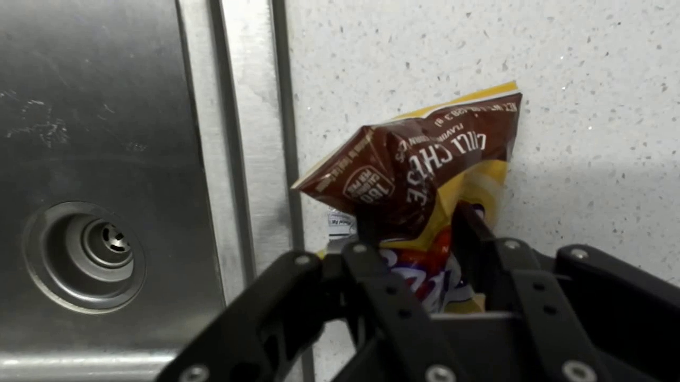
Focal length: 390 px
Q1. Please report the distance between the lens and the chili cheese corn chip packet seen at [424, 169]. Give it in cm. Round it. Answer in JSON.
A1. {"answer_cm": 15}

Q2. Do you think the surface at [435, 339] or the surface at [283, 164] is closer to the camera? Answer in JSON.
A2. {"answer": "surface at [435, 339]"}

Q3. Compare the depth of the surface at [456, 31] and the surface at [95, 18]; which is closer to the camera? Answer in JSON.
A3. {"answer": "surface at [456, 31]"}

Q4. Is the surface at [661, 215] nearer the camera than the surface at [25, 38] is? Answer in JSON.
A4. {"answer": true}

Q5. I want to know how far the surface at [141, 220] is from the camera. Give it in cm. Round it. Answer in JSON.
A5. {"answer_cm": 36}

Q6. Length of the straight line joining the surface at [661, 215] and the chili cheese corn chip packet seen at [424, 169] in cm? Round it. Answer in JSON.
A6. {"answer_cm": 16}

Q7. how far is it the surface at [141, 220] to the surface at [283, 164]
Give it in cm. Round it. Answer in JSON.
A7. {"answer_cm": 22}

